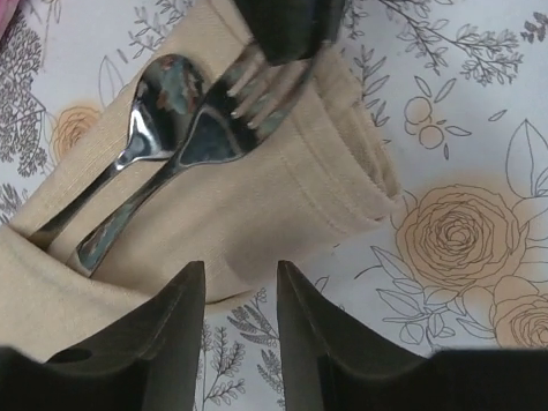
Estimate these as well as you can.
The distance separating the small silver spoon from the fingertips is 7.5 cm.
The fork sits 5.2 cm from the gripper's fingertips.
